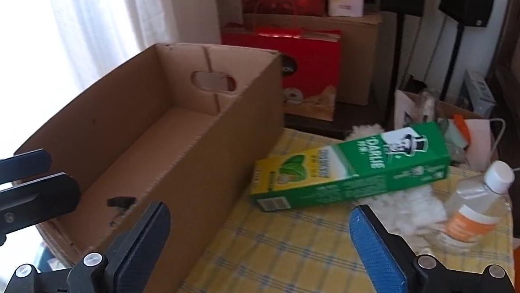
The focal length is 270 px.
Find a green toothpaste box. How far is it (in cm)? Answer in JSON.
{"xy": [411, 156], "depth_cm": 25.3}
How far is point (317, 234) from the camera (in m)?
0.305
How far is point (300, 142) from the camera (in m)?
0.425
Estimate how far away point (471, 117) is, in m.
0.652
